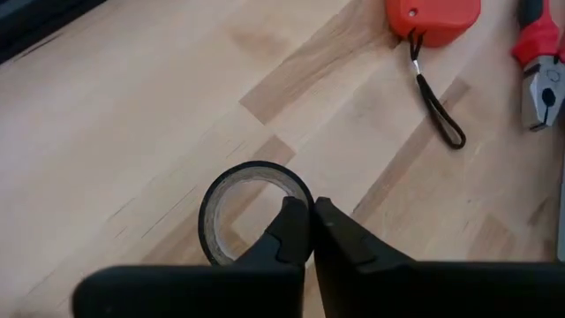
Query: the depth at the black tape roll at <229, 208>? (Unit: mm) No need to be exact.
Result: 151 millimeters
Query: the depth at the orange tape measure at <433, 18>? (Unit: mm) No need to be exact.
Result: 188 millimeters
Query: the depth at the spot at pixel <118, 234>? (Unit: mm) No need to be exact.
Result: 139 millimeters
